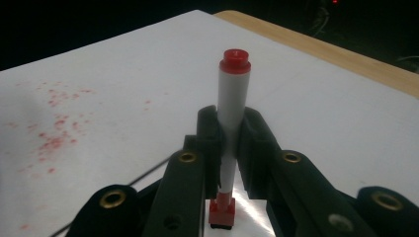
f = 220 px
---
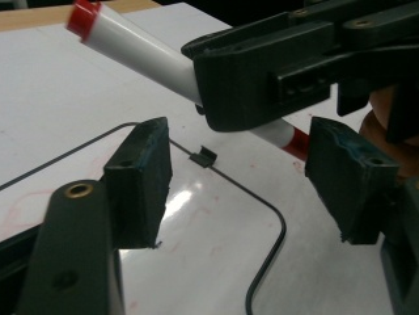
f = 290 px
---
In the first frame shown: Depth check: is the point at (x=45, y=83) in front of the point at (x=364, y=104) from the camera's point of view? No.
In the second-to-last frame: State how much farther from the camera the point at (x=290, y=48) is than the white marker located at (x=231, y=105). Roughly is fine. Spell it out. Twenty-four centimetres.
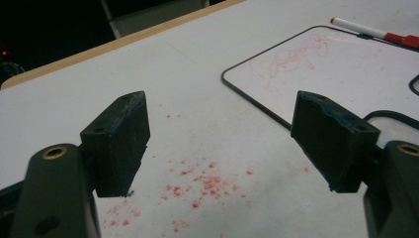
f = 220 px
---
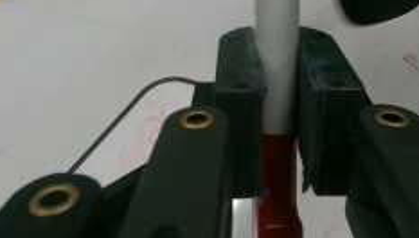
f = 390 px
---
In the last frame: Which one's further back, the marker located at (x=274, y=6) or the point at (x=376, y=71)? The point at (x=376, y=71).
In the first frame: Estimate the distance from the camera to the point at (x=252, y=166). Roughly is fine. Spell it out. Eight centimetres.
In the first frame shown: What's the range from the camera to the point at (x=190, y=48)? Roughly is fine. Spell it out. Thirty-three centimetres.
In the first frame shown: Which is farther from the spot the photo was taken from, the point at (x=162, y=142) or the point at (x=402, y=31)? The point at (x=402, y=31).
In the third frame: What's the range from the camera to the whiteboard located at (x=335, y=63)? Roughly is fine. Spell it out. Twenty-six centimetres.
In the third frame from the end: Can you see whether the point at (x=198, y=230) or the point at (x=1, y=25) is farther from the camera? The point at (x=1, y=25).
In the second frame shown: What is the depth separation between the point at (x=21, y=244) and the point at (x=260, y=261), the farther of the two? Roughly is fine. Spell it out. Eleven centimetres.
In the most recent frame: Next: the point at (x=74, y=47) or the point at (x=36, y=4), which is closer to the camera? The point at (x=74, y=47).
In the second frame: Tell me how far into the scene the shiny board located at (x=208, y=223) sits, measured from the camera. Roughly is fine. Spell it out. Nineteen centimetres.
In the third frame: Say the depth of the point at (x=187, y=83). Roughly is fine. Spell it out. Twenty-eight centimetres.
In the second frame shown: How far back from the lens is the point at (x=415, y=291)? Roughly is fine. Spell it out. Six centimetres.
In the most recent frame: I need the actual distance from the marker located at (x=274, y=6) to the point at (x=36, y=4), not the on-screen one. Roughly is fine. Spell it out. Thirty-one centimetres.
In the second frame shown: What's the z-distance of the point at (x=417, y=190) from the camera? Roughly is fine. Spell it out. Seven centimetres.
